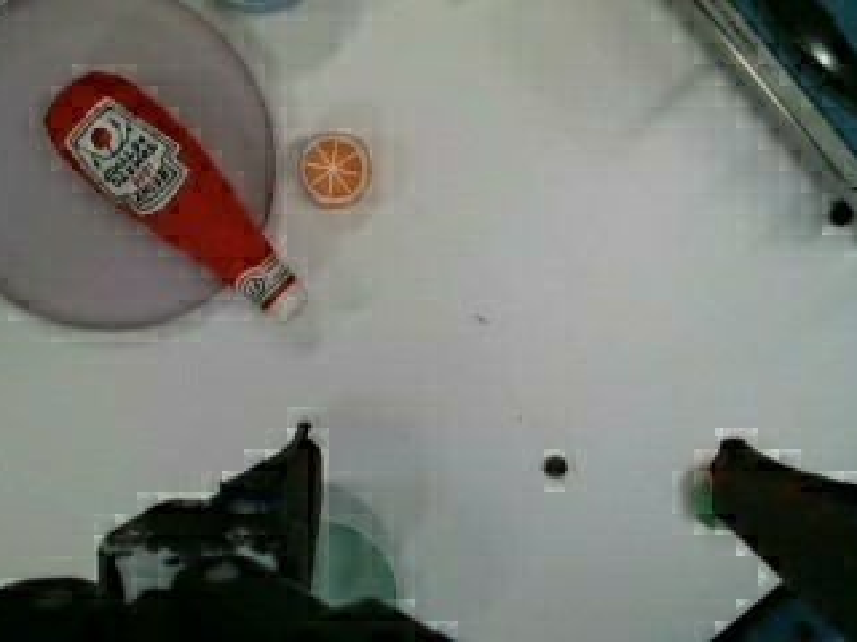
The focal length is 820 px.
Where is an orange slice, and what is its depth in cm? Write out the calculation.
Position in the image: (333, 159)
Edge pixels: (336, 135), (336, 207)
Size in the image = 207 - 135 = 72 px
Physical size ≈ 4.9 cm
Distance from the camera = focal length * physical size / size in the image = 820 * 4.9 / 72 = 55.8 cm
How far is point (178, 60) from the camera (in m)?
0.543
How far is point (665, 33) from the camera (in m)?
0.590
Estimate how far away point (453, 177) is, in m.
0.601
